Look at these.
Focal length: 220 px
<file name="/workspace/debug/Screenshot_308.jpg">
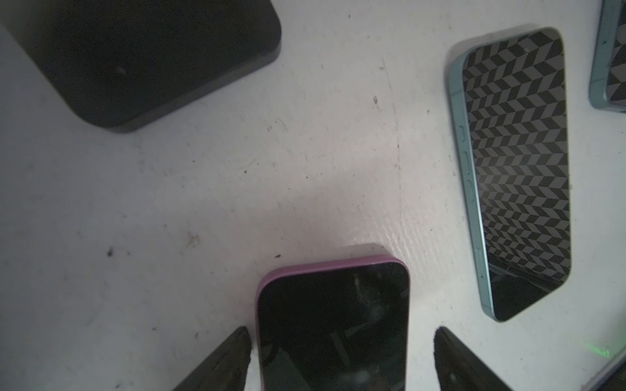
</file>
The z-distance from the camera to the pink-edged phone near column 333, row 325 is 9.9 centimetres.
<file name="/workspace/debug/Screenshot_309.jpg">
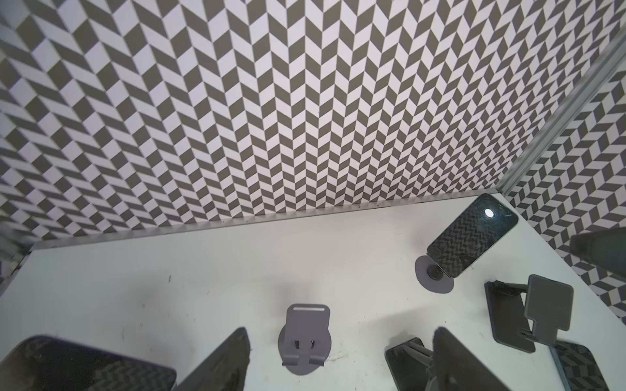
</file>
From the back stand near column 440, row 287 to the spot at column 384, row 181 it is 26.3 centimetres.
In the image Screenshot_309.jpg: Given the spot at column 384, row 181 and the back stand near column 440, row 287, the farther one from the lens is the spot at column 384, row 181.
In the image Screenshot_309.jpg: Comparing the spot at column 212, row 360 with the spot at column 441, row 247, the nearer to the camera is the spot at column 212, row 360.
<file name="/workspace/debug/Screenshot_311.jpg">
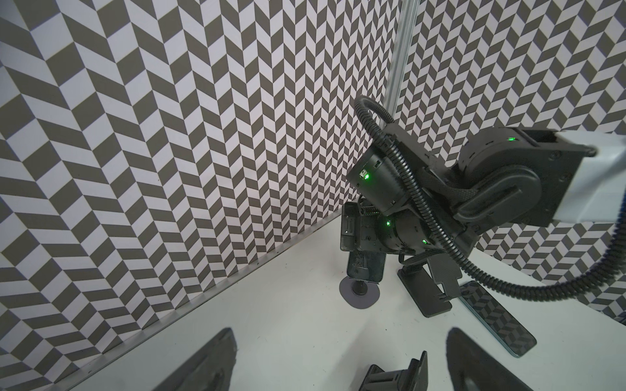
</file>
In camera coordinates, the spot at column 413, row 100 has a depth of 65.3 centimetres.
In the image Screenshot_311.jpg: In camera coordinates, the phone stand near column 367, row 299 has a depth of 45.8 centimetres.
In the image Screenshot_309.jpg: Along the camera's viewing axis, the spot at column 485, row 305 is 44.5 centimetres out.
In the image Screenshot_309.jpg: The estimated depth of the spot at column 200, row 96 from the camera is 33.5 centimetres.
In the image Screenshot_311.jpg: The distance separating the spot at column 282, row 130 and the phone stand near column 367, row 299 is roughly 36.7 centimetres.
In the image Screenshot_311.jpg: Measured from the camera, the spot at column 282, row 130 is 43.9 centimetres away.
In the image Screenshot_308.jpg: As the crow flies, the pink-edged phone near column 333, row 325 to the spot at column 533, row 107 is 15.1 centimetres.
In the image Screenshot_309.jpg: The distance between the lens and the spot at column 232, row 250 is 45.8 centimetres.
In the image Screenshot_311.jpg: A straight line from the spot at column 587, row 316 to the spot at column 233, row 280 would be 78.6 centimetres long.
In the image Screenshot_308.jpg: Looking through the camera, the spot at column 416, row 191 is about 11.4 centimetres away.
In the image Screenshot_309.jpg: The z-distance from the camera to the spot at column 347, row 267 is 46.3 centimetres.
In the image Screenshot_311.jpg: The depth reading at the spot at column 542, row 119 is 50.0 centimetres.
